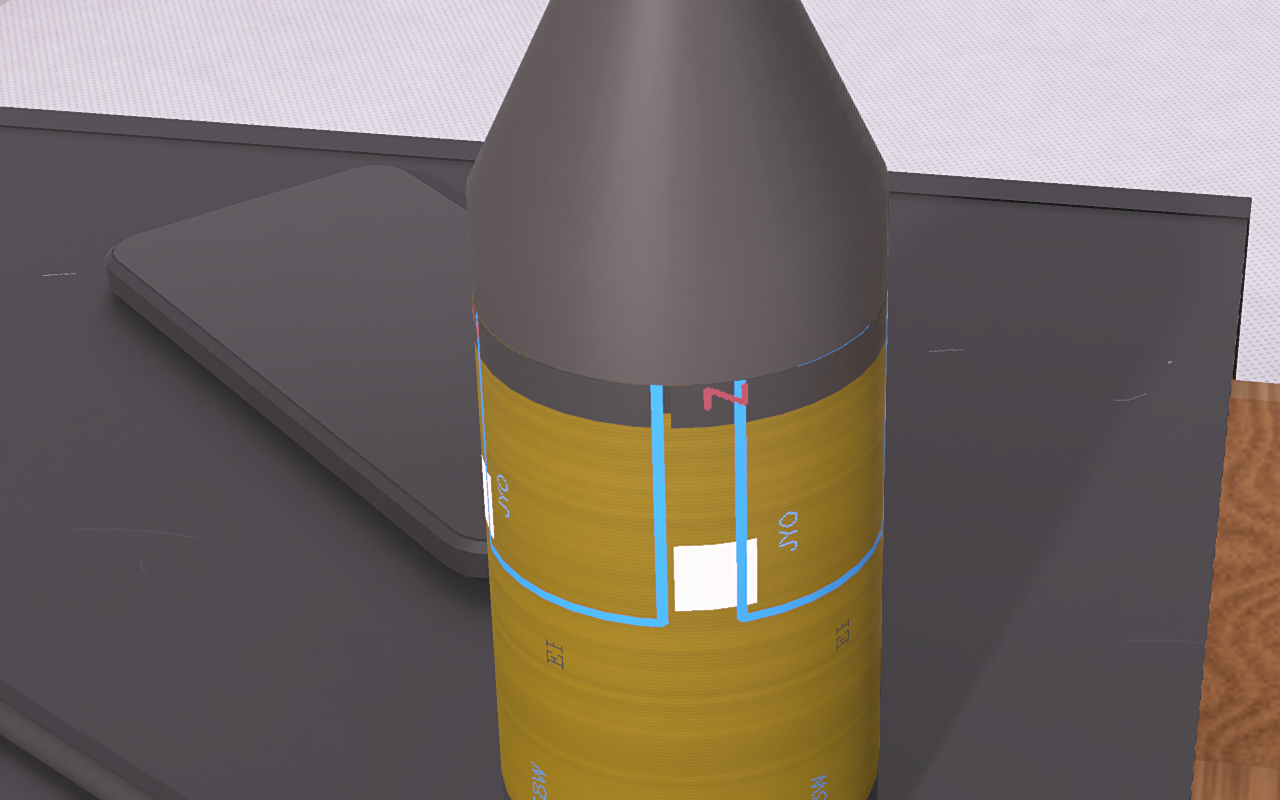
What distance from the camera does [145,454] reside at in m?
0.530

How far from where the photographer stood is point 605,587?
1.228 feet

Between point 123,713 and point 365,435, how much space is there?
82 mm

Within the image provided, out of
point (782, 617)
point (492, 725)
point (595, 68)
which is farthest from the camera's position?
point (492, 725)

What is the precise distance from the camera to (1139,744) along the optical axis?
0.444m

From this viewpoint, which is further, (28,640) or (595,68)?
(28,640)

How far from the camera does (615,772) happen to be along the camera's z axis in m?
0.389

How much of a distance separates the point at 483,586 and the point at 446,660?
0.023 metres

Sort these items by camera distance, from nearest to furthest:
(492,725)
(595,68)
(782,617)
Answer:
(595,68) < (782,617) < (492,725)

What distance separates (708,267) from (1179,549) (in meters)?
0.172

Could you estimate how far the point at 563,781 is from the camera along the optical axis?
39.6cm

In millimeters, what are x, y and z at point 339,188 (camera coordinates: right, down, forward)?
(-65, -46, 610)

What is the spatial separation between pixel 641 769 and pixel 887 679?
8.4 centimetres

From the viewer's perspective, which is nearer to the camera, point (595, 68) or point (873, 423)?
point (595, 68)

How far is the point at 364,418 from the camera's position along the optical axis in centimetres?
52.3

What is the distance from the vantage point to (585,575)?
37.5 cm

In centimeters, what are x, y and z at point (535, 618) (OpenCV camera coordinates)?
(-1.4, 3.0, 38.5)

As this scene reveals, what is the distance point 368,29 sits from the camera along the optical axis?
13.427 feet

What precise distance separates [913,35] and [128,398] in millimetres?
3543

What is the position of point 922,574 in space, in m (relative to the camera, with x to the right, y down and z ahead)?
(0.049, 0.030, 0.488)

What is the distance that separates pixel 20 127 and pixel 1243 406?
0.947 feet

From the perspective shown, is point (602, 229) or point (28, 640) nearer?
point (602, 229)

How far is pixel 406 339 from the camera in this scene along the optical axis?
0.550 metres
